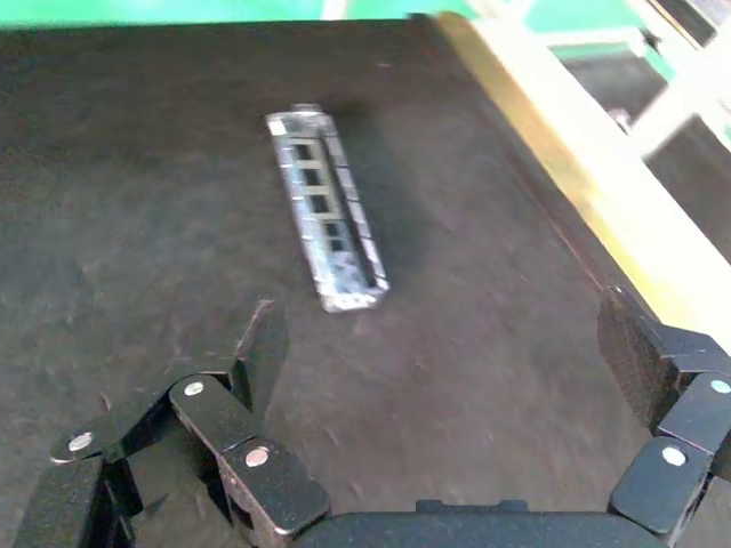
(1) Not the pixel distance, the real one: how far is the surface at x=509, y=160 from the surface at x=450, y=346? I need it in inches.
Solution: Somewhere around 6.5 inches.
(2) Which has the larger distance to the camera, the surface at x=174, y=77 or the surface at x=316, y=413?
Solution: Looks like the surface at x=174, y=77.
(3) Say the depth of the surface at x=513, y=435. I need it in inches.
Solution: Around 10.0 inches.
(4) what depth is the surface at x=450, y=346 at
I need it in inches.
Solution: The depth is 10.6 inches.
(5) For this image, determine the depth of the surface at x=403, y=90. I need it in inches.
Solution: Close to 14.1 inches.
(6) At what distance from the camera does the surface at x=509, y=160 appear? I need it in inches.
Solution: I'd estimate 14.1 inches.
(7) Camera-to-surface at x=455, y=314 range? I need it in inches.
Solution: About 11.0 inches.
